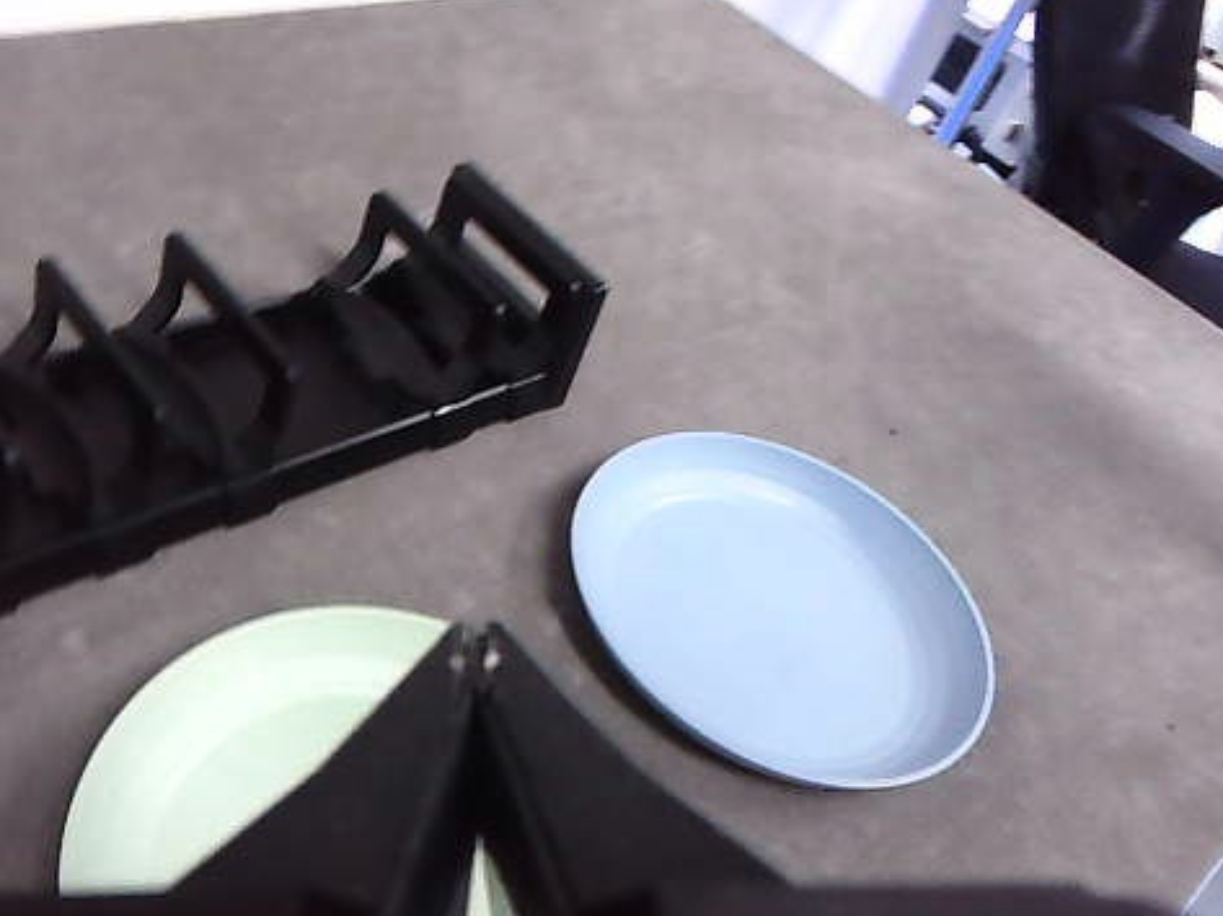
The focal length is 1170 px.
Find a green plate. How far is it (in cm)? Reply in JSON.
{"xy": [262, 749], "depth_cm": 43.4}
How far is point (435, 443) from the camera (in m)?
0.577
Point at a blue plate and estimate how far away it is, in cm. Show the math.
Position in the image: (779, 609)
Opposite edges: (583, 488), (978, 739)
Apparent span = sqrt((978 - 583)**2 + (739 - 488)**2) = 468 px
True span ~ 20.1 cm
Distance from the camera = focal length * true span / apparent span = 1170 * 20.1 / 468 = 50.2 cm
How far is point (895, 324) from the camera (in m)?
0.772
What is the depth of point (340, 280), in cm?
61.3
